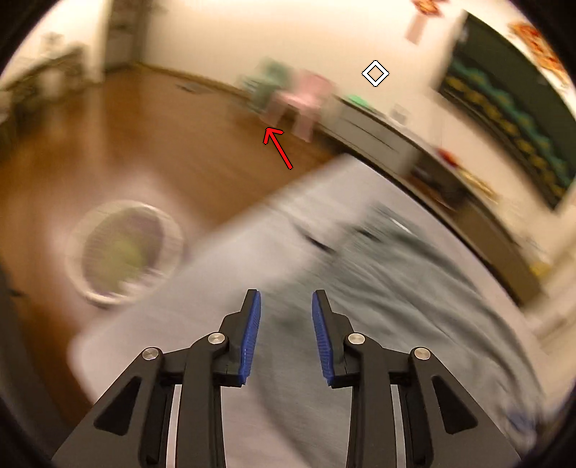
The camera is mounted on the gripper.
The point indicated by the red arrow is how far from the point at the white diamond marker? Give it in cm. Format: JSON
{"result_cm": 101}

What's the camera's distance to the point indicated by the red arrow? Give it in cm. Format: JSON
{"result_cm": 166}

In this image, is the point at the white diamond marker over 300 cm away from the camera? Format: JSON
{"result": false}

